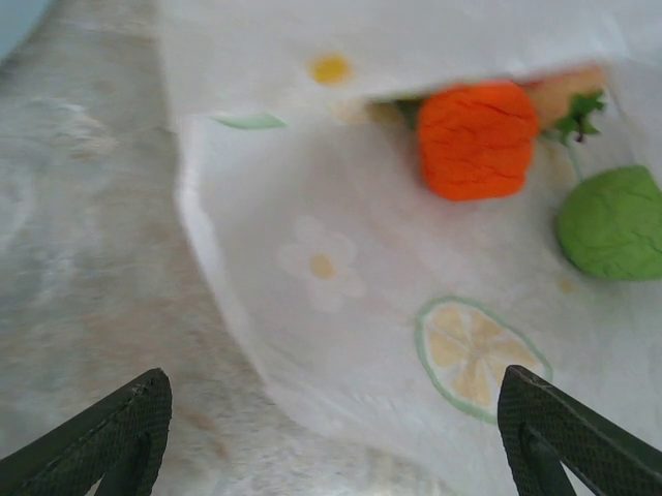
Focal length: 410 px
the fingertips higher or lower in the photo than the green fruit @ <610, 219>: Lower.
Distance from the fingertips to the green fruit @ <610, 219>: 20.4 centimeters.
